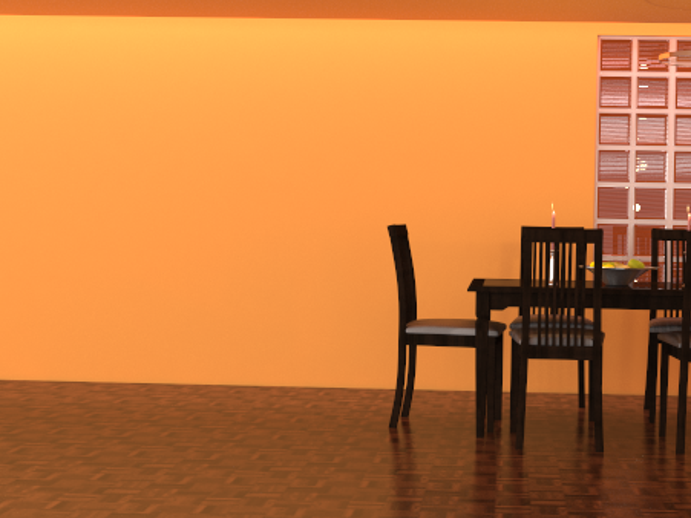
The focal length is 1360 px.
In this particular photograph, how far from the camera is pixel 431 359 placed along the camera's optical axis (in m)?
6.54

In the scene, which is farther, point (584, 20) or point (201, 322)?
point (201, 322)

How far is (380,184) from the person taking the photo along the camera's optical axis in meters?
6.54

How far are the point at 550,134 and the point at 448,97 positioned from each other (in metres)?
0.52

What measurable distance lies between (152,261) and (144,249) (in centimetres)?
7

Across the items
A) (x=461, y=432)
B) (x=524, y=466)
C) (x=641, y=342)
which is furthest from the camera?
(x=641, y=342)

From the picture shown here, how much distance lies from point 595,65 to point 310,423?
7.47 feet

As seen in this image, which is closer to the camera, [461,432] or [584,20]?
[461,432]

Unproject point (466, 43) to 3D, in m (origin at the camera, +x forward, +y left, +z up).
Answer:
(6.47, -0.58, 1.03)

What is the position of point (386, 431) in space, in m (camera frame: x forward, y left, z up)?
(5.26, -0.16, -0.67)

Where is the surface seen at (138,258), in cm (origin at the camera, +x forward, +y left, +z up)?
(669, 100, 0)

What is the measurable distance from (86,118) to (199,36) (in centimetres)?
68

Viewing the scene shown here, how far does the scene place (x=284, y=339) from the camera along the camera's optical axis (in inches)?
261

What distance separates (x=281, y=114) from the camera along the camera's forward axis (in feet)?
21.6

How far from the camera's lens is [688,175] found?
6.39 m

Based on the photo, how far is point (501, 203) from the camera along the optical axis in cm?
647

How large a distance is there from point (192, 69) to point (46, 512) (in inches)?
128

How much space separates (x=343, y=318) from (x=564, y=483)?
2472 millimetres

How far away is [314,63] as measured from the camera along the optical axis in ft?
21.5

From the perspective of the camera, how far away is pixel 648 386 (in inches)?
232

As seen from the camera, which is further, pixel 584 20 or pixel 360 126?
pixel 360 126

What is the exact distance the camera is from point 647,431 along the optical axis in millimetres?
5305

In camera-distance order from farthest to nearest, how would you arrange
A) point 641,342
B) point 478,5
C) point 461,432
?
point 641,342 → point 478,5 → point 461,432
